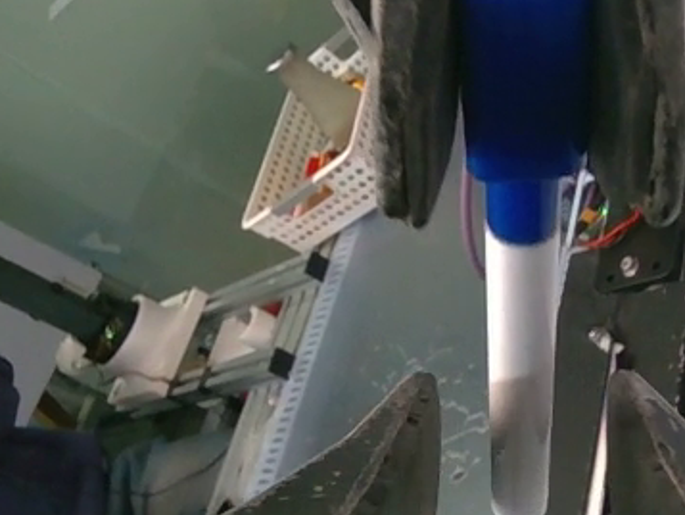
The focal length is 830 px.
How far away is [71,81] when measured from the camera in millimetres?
1776

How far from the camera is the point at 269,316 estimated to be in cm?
103.2

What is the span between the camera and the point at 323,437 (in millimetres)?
795

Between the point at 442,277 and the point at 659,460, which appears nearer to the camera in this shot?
the point at 659,460

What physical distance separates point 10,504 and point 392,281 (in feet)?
1.68

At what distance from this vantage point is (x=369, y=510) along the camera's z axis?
84mm

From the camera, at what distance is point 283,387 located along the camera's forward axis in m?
0.92

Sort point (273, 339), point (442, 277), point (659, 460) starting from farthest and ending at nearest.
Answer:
point (273, 339), point (442, 277), point (659, 460)

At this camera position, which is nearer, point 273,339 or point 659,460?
point 659,460

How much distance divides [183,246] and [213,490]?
1312 mm

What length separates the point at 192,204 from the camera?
2.02 m

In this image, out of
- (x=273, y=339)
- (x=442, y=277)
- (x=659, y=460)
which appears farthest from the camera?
(x=273, y=339)

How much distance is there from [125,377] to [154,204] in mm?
948

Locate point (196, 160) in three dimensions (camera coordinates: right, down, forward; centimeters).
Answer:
(-29.6, -20.6, 188.5)

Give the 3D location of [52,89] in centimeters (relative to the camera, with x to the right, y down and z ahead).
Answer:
(-55.4, -33.1, 180.5)

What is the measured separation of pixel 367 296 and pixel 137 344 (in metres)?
0.40

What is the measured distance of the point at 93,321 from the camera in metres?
1.17

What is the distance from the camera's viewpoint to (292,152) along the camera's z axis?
1095 mm

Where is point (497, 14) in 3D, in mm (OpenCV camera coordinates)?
(15, -23, 77)

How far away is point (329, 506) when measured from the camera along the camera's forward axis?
0.09 meters

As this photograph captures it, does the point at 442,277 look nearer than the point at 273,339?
Yes

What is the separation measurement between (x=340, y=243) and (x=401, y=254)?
0.462 feet

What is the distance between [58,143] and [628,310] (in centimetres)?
163.3
